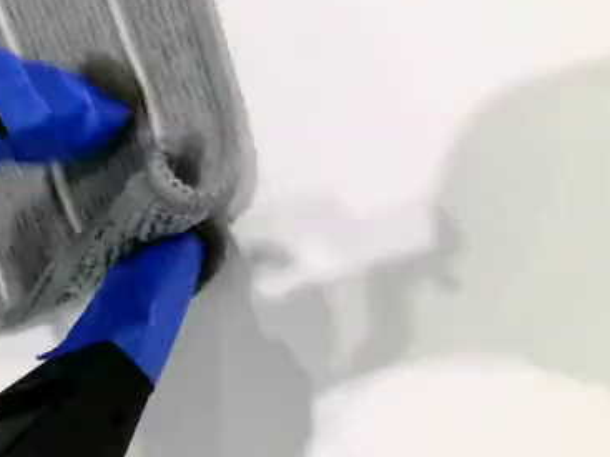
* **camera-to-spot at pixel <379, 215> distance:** 13.6 cm
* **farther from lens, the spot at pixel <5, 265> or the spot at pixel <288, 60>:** the spot at pixel <5, 265>
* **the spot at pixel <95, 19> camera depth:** 14.5 cm
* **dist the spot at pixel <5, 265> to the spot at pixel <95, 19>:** 6.4 cm
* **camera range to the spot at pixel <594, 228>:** 12.4 cm
